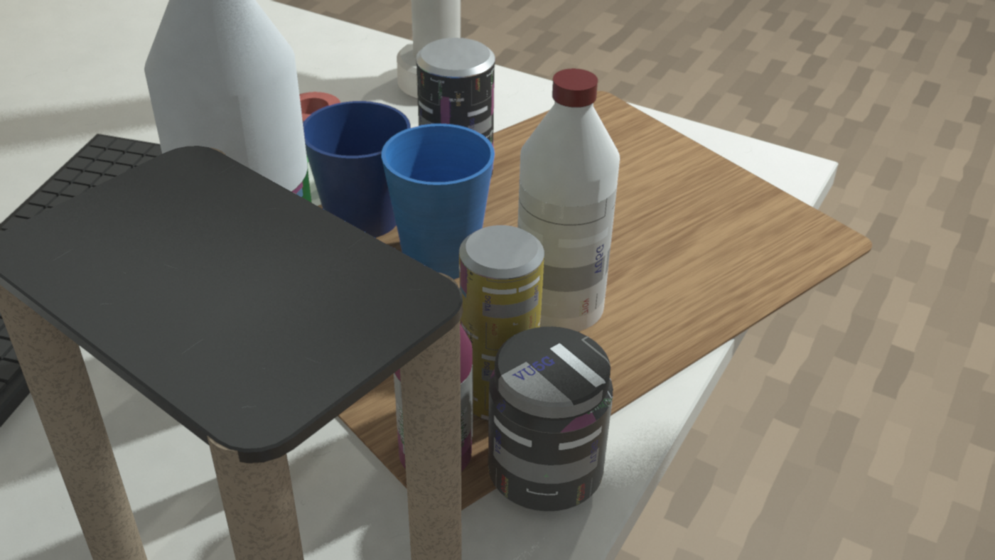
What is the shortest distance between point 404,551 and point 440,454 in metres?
0.165

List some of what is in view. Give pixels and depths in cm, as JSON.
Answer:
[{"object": "jar", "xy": [549, 418], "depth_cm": 60.5}, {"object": "bottle", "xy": [571, 201], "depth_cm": 71.5}]

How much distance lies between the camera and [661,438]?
28.12 inches

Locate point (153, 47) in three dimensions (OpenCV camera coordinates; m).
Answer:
(-0.199, -0.135, 0.607)

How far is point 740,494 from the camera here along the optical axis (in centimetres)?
161.1

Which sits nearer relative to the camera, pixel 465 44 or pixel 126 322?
pixel 126 322

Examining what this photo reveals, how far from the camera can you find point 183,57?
0.590 m

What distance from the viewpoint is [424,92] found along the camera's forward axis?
0.877 meters

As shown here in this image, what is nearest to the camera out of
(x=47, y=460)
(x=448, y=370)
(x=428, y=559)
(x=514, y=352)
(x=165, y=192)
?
(x=448, y=370)

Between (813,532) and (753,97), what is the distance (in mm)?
1313

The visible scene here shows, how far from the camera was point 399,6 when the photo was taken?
294.1 cm

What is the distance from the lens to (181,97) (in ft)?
1.952

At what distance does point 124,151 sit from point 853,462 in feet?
4.008

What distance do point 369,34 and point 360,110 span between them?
0.328 m

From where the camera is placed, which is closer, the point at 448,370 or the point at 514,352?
the point at 448,370

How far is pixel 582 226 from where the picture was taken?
729 mm

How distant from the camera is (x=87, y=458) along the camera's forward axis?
537mm

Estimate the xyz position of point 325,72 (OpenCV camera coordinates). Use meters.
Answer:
(-0.181, -0.219, 1.107)
